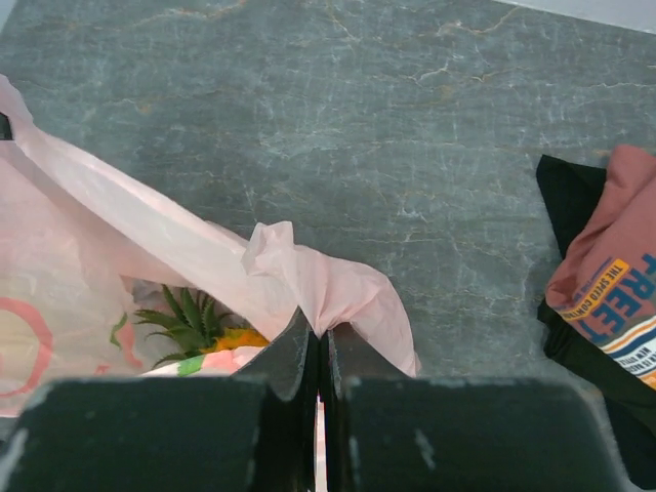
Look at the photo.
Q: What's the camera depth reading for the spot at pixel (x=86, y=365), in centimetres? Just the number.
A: 32.6
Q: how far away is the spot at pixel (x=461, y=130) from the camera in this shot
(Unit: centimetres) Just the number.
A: 47.6
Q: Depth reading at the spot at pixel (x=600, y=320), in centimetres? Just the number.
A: 35.9
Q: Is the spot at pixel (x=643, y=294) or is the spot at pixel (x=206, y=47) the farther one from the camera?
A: spot at pixel (x=206, y=47)
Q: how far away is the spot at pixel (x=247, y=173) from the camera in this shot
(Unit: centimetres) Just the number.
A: 49.4
